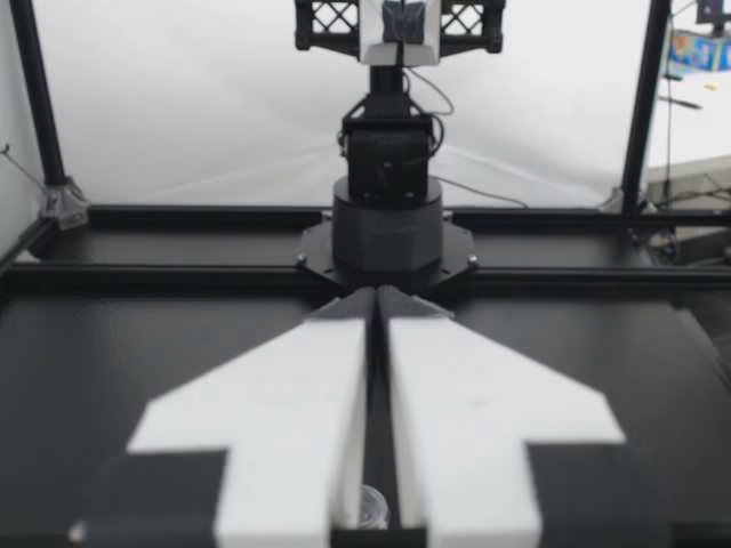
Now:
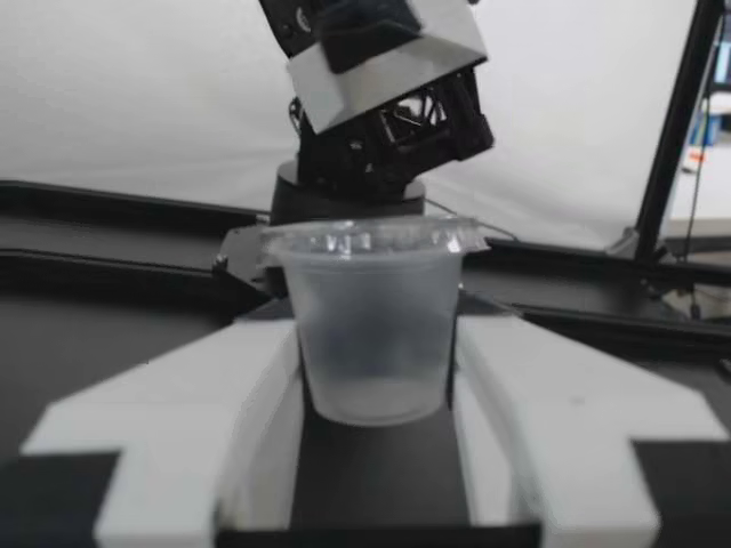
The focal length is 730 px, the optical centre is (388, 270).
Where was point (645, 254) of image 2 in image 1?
[630, 208]
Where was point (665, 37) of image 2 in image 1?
[630, 31]
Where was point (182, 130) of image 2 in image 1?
[256, 144]
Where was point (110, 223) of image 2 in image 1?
[216, 230]
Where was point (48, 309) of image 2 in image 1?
[192, 307]
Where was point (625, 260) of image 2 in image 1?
[614, 215]
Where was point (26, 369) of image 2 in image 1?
[190, 351]
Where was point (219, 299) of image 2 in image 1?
[304, 286]
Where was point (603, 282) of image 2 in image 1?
[594, 235]
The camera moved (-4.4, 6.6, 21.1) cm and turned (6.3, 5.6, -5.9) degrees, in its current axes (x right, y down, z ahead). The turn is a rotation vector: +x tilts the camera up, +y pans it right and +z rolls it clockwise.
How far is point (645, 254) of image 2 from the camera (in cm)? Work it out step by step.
Match in image 1: (630, 208)
Lens distortion: small
With the camera's turn undone = (630, 208) rotated by (-6.3, -5.6, 5.9) degrees = (554, 310)
Disparity in x = 554 - 645 = -91 px
Pixels from centre = 554 - 388 = 166 px
Depth = (focal length * move right - pixels from centre * move ahead) / disparity = (730 * (-4.4) - 166 * 21.1) / (-91) = (-3212 - 3502.6) / (-91) = -6714.6 / (-91) = 73.8 cm
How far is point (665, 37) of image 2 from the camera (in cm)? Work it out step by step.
Match in image 1: (630, 31)
Lens distortion: small
With the camera's turn undone = (630, 31) rotated by (-6.3, -5.6, 5.9) degrees = (566, 143)
Disparity in y = 143 - 37 = 106 px
Pixels from centre = 143 - 270 = -127 px
Depth = (focal length * move down - pixels from centre * move ahead) / disparity = (730 * 6.6 - (-127) * 21.1) / 106 = (4818 - (-2679.7)) / 106 = 7497.7 / 106 = 70.7 cm
